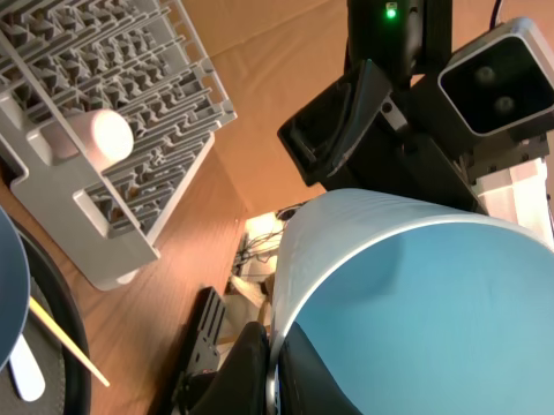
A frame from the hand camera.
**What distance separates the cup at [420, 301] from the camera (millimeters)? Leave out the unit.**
129

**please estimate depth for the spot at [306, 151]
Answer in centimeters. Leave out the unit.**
19.8

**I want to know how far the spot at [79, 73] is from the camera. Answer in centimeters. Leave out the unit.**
50.5

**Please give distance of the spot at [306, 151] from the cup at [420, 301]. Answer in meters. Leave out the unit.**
0.099

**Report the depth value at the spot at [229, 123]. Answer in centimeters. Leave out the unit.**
88.1

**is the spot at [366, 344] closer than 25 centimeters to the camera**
Yes.

